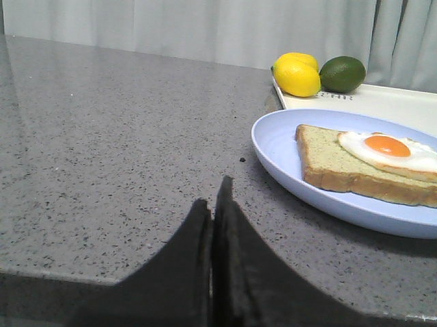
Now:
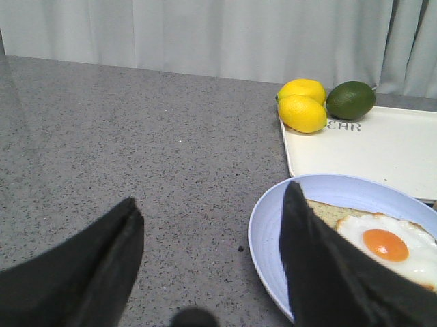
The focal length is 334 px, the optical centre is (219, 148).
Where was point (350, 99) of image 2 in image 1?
[342, 69]
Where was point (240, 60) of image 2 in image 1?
[235, 46]
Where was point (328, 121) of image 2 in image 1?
[321, 92]
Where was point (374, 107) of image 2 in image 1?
[364, 84]
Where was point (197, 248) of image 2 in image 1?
[198, 157]
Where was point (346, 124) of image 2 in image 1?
[339, 95]
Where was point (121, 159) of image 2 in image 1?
[120, 101]
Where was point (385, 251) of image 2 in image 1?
[389, 150]
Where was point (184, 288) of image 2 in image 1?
[187, 179]
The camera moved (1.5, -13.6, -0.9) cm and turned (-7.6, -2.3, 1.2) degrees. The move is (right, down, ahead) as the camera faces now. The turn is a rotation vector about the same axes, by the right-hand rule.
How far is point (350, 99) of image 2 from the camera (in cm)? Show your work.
In image 1: (342, 69)
Lens distortion: small
Corrected for the turn = (342, 69) rotated by (7.6, 2.3, -1.2) degrees = (361, 16)
Disparity in y = 16 - 99 = -83 px
Pixels from centre = 16 - 148 = -132 px
Depth = (focal length · move down - pixels from centre · move ahead) / disparity = (334 · (-13.6) - (-132) · (-0.9)) / (-83) = (-4542.4 - 118.8) / (-83) = -4661.2 / (-83) = 56.2 cm
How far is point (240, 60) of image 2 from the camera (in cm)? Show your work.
In image 1: (235, 46)
Lens distortion: small
Corrected for the turn = (235, 46) rotated by (7.6, 2.3, -1.2) degrees = (247, -6)
Disparity in y = -6 - 60 = -66 px
Pixels from centre = -6 - 148 = -154 px
Depth = (focal length · move down - pixels from centre · move ahead) / disparity = (334 · (-13.6) - (-154) · (-0.9)) / (-66) = (-4542.4 - 138.6) / (-66) = -4681 / (-66) = 70.9 cm
